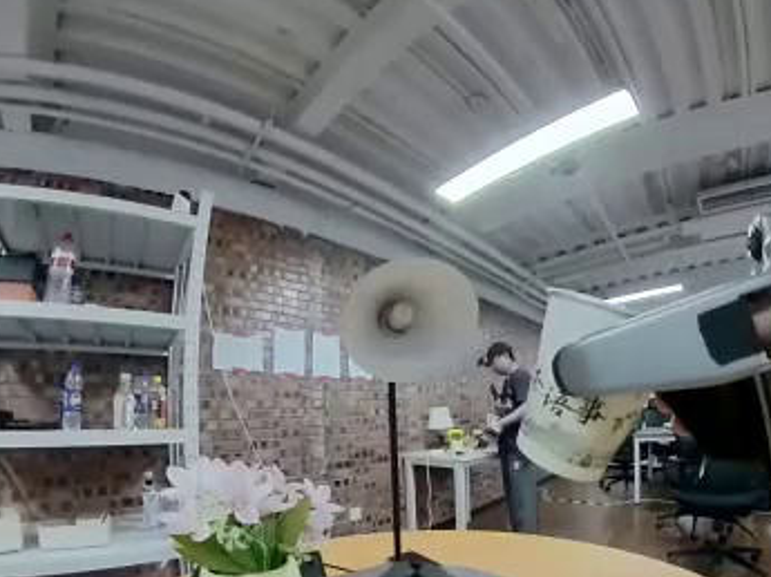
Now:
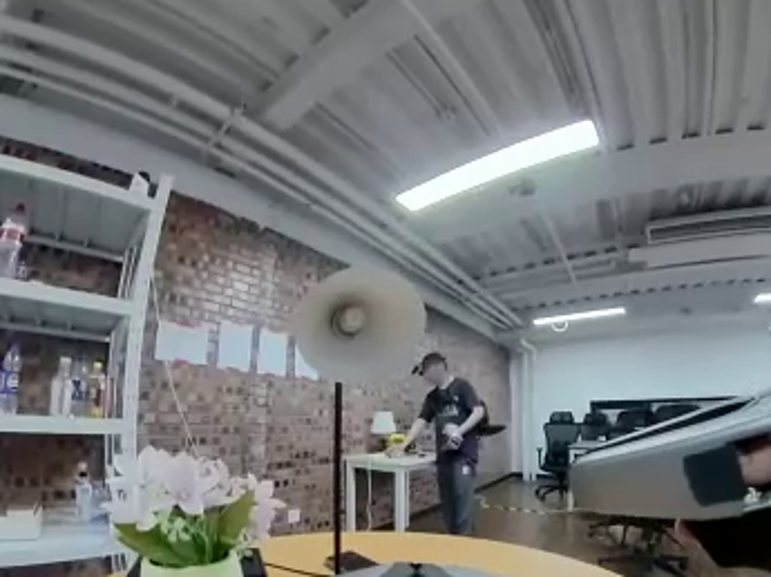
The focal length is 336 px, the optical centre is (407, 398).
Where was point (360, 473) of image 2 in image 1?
[420, 469]
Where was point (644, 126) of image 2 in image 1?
[681, 91]
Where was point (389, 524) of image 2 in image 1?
[450, 520]
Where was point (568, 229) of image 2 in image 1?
[616, 206]
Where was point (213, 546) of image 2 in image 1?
[271, 553]
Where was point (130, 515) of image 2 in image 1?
[185, 526]
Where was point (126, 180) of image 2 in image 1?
[167, 200]
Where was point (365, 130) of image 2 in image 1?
[397, 127]
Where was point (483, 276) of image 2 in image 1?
[532, 262]
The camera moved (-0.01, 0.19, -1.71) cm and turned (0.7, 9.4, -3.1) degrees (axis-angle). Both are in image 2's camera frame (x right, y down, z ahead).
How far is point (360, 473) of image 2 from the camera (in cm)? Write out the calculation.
Same point in image 1: (420, 469)
Lens distortion: small
Without the rotation = (420, 469) rotated by (-0.7, -9.4, 3.1) degrees = (361, 473)
Parallax in x = 361 - 360 = 1 px, too small to triangulate
Estimated depth ≈ 268.9 cm
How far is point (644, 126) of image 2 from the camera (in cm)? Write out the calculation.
Same point in image 1: (681, 91)
Lens distortion: too large to triangulate
Estimated depth ≈ 156.8 cm
